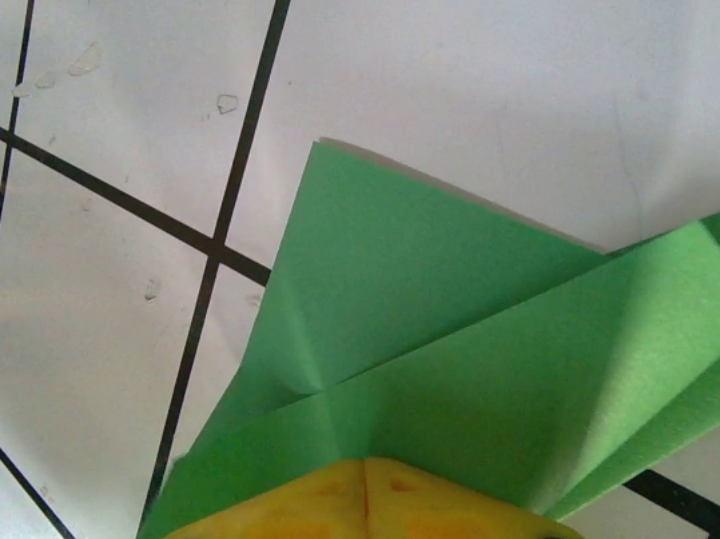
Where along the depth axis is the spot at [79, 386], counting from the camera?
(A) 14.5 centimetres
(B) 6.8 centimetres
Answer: A
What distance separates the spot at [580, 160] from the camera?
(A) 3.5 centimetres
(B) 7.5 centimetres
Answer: B
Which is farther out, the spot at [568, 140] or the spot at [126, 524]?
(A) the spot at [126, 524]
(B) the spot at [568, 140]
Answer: A
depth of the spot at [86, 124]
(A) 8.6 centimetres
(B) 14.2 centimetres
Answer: B
